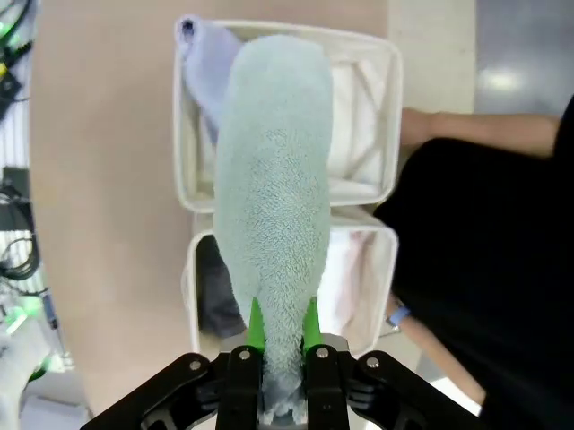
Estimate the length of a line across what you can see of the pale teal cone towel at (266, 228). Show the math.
Physical size: about 6.3 cm
Edge pixels: (213, 227), (329, 230)
Apparent size = sqrt((329 - 213)^2 + (230 - 227)^2) = 116 px
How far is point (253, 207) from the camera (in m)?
0.154
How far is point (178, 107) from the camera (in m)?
0.325
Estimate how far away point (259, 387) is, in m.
0.087
